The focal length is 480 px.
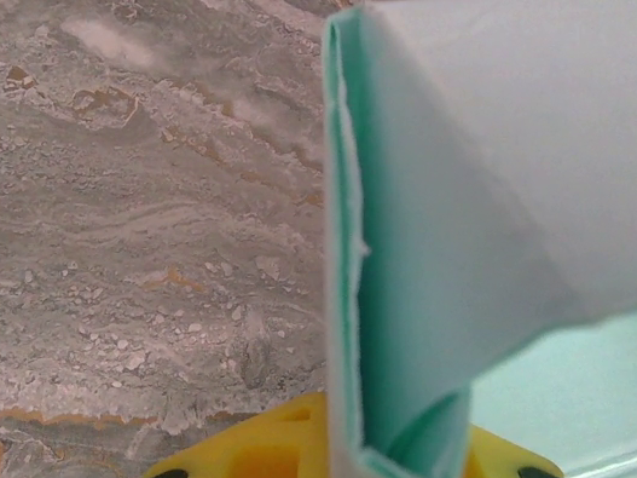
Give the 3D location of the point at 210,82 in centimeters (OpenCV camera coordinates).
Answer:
(-4.3, -6.2, 19.0)

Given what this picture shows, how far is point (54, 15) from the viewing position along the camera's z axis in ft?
0.59

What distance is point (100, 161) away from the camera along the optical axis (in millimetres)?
176

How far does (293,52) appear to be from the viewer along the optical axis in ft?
0.66

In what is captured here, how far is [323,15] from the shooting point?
207 mm

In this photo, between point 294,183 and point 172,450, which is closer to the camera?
point 172,450

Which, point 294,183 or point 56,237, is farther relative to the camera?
point 294,183

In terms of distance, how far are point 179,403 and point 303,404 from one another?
101 mm

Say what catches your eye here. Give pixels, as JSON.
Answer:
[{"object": "paper box", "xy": [494, 133]}]

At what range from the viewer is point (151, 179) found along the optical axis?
0.18 m

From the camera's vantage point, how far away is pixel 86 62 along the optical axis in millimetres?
180

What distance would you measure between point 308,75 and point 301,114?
0.71 inches

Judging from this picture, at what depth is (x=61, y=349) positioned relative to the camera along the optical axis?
6.42 inches

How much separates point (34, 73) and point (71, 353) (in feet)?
0.33

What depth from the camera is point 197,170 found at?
0.18 metres

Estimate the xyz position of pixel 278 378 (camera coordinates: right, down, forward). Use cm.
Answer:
(-1.5, 5.2, 17.8)

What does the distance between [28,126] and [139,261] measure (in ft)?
0.20
